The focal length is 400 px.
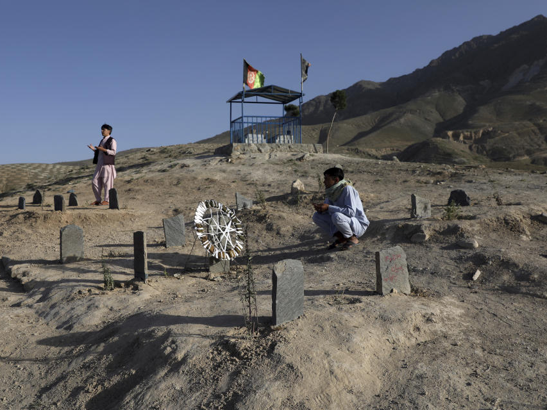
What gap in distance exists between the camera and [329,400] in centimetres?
279

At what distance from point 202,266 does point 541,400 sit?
15.4 feet

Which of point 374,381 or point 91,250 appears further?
point 91,250

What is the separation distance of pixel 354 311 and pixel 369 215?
4774 mm

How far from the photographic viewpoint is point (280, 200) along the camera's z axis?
10736mm

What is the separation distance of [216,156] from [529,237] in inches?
548

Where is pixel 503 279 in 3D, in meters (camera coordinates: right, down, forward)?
(2.82, 0.91, 4.96)

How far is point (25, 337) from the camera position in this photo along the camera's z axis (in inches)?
171

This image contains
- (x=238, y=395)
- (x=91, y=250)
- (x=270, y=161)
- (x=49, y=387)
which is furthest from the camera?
(x=270, y=161)

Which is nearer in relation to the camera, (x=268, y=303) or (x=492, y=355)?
(x=492, y=355)

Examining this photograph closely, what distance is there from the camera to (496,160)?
5126cm

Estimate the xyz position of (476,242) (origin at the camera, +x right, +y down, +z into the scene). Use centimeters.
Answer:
(293, 54, 584)

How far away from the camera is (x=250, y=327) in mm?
3599

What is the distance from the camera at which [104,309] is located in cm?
466

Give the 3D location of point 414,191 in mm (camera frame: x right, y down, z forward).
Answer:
(3973, -390, 11337)

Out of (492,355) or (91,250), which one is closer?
(492,355)

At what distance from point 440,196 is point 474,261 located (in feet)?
17.0

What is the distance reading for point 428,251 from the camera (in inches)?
235

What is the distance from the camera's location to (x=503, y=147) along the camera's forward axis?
53.8 m

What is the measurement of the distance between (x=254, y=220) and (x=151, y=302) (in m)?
4.10

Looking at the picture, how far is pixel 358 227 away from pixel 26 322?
467cm

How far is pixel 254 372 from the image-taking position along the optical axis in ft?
9.94

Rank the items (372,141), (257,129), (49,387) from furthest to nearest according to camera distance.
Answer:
(372,141) > (257,129) > (49,387)
